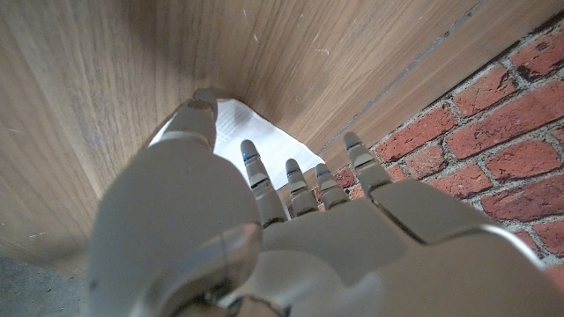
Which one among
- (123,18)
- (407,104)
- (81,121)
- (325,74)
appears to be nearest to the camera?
(123,18)

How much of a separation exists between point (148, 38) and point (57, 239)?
1.034 feet

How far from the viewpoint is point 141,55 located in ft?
0.385

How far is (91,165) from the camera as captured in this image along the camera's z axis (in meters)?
0.177

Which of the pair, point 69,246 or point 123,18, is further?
point 69,246

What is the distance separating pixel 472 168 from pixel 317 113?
15.96 inches

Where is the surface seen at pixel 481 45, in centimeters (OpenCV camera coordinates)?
(32.1, -17.1, 30.9)

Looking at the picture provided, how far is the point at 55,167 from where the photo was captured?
0.161 meters

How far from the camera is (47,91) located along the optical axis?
4.45 inches

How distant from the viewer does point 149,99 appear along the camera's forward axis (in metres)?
0.145

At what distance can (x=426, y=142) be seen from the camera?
48.6cm

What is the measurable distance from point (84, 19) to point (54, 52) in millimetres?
24

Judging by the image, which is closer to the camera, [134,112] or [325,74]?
[134,112]

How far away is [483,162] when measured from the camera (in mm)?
411

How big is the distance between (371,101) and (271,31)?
0.232 meters

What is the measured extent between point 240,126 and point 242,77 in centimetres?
6.3

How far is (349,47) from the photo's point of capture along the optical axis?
0.616ft

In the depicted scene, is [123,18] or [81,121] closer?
[123,18]

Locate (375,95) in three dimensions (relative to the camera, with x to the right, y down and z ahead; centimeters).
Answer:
(15.2, -9.7, 30.3)

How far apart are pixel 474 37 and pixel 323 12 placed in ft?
0.936

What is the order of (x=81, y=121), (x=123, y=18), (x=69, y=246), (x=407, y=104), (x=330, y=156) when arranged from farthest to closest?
1. (x=330, y=156)
2. (x=407, y=104)
3. (x=69, y=246)
4. (x=81, y=121)
5. (x=123, y=18)

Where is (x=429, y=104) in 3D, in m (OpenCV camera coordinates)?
(0.363, -0.130, 0.468)

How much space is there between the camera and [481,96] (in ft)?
1.321
